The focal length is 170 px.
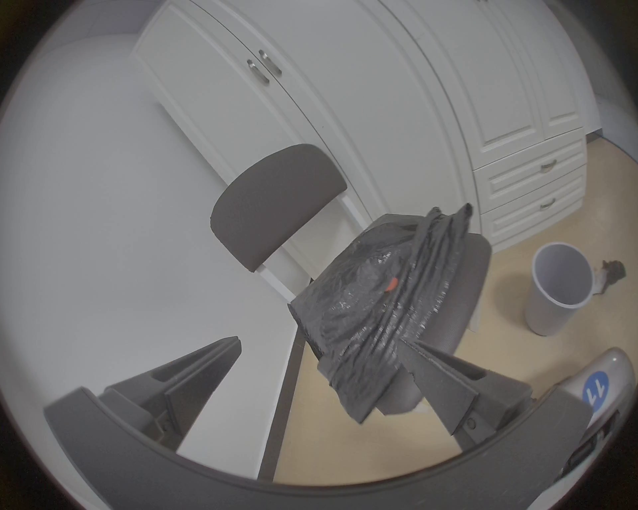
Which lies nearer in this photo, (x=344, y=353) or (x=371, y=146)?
(x=344, y=353)

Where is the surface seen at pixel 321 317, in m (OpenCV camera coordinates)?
(0.007, 0.124, 0.339)

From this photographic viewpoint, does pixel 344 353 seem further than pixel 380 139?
No

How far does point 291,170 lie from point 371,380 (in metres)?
0.48

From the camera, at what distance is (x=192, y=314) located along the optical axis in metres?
0.52

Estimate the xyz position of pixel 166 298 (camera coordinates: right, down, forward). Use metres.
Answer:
(-0.514, 0.145, 0.462)

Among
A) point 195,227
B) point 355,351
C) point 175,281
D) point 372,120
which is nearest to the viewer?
point 355,351

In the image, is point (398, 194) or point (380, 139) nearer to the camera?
point (380, 139)

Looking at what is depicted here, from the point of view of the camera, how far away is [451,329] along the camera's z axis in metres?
0.21

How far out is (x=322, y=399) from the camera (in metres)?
0.63

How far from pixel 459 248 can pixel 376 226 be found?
224 mm

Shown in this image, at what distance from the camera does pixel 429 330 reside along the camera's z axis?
22.6cm

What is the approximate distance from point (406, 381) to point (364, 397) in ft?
0.24

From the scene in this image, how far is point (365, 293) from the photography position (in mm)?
328

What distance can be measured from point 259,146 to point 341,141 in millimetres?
272

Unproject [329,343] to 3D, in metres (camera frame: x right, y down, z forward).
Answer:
(0.021, 0.151, 0.278)

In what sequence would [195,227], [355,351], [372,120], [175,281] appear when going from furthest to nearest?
[195,227], [175,281], [372,120], [355,351]

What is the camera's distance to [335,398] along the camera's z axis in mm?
600

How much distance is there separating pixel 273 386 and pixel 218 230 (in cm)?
73.3

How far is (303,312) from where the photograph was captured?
401 mm

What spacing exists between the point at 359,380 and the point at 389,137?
58.3 cm

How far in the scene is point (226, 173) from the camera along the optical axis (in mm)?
578

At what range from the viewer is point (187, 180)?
0.66 metres
